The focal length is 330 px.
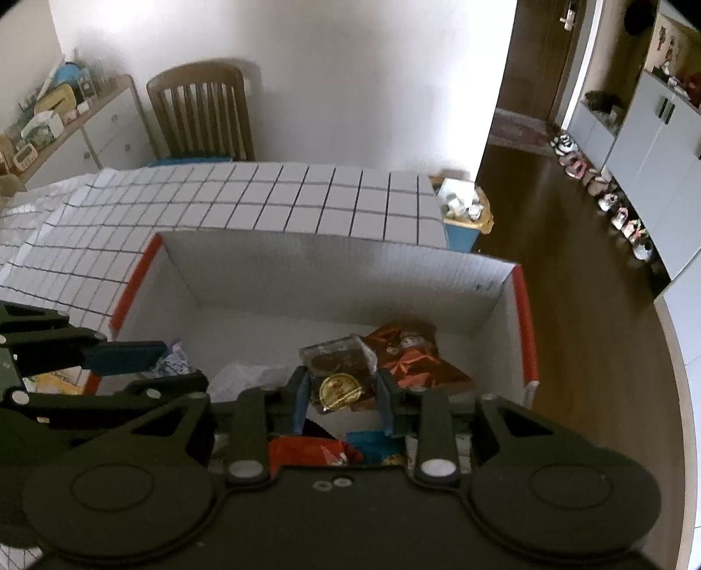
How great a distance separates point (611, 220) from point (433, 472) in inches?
87.95

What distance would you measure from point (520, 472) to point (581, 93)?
292.0cm

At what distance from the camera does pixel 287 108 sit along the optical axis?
96.2 cm

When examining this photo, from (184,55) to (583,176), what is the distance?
7.752ft

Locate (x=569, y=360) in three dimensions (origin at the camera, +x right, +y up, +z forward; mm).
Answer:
(891, -241, 1054)

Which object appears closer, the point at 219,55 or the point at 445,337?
the point at 445,337

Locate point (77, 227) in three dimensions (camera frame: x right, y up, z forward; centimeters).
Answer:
(-45.0, 12.1, 40.3)

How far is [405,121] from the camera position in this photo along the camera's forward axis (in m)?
0.96

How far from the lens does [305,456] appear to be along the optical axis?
155 millimetres

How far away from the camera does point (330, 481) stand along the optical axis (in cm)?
5.4

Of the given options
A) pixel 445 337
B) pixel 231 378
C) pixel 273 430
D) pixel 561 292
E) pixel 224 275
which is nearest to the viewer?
pixel 273 430

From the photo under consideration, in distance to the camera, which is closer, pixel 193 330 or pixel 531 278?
pixel 193 330

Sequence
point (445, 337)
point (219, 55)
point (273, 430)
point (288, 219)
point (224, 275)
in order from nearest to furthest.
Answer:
1. point (273, 430)
2. point (224, 275)
3. point (445, 337)
4. point (288, 219)
5. point (219, 55)

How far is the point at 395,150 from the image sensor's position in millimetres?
1066

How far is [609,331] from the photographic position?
1.11 metres

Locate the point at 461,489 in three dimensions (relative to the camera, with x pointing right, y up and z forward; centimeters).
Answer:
(2.2, -3.5, 5.0)

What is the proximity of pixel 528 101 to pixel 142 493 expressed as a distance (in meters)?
3.02

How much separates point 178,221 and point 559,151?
2515 mm

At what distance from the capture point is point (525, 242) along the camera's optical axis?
1.39 metres

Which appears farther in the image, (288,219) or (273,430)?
(288,219)

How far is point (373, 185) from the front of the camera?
1.360 feet

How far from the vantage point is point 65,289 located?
335 millimetres

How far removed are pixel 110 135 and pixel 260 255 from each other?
3.554ft
